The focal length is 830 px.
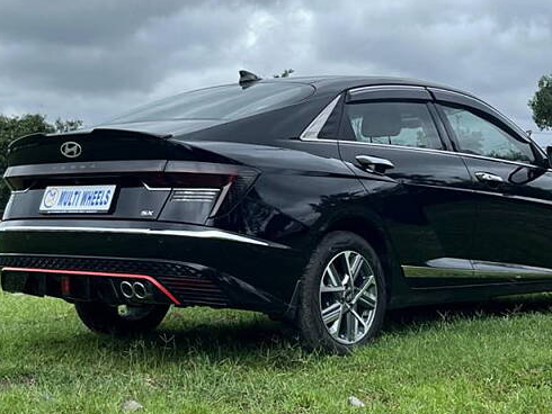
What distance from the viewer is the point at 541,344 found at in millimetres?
4449

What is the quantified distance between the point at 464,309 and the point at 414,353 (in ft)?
7.00

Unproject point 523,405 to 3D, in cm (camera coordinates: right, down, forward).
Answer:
(98, 79, 327)

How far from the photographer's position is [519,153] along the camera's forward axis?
5910 mm

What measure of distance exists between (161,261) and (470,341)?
1.81m

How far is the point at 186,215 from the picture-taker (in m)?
3.89

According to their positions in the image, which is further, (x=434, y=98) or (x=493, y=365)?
(x=434, y=98)

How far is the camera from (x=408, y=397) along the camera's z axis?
3.39m

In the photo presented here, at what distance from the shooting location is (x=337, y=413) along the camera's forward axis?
3.17 m

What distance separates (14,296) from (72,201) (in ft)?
10.4

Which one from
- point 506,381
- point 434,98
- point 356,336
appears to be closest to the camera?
point 506,381

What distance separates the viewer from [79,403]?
10.8 feet

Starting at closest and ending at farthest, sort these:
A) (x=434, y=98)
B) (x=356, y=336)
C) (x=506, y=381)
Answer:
(x=506, y=381) < (x=356, y=336) < (x=434, y=98)

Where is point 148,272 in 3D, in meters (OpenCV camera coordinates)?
(-0.59, 0.31, 3.91)

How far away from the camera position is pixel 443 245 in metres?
5.01

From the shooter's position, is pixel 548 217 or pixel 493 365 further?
pixel 548 217

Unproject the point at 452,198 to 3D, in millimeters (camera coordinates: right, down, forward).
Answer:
(1076, -52, 5059)

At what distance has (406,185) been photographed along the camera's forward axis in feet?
15.6

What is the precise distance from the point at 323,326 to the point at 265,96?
1.36 meters

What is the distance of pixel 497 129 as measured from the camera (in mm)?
5809

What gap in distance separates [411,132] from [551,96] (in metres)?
48.1

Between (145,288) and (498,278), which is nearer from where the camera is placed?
(145,288)

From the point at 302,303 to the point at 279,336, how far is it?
874 mm
